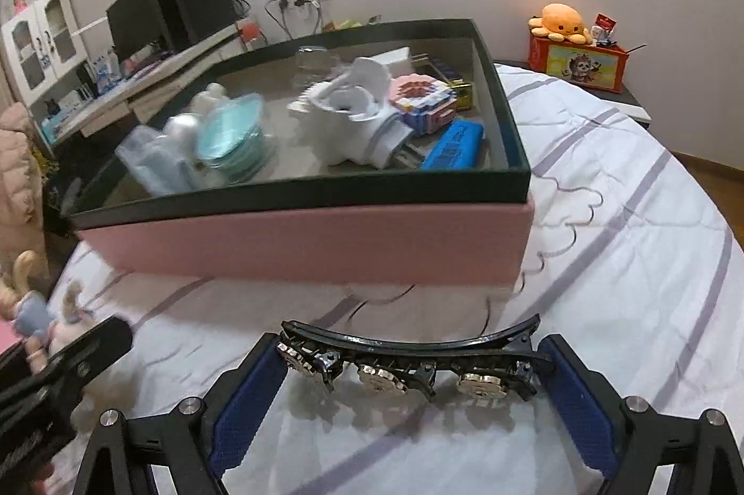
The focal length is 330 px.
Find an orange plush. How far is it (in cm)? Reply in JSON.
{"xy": [562, 22], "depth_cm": 75.2}
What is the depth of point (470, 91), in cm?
21.5
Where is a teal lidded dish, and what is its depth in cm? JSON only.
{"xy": [232, 141], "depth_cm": 18.1}
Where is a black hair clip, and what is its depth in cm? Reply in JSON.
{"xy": [411, 355], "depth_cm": 9.8}
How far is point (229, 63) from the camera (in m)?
0.270
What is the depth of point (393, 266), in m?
0.130
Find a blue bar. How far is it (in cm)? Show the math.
Location: (454, 146)
Edge pixels: (436, 142), (478, 153)
Apparent size = sqrt((478 - 436)^2 + (153 - 142)^2) = 43 px
Physical size ≈ 2.4 cm
Distance from the camera = focal length * physical size / apparent size = 330 * 2.4 / 43 = 18.4 cm
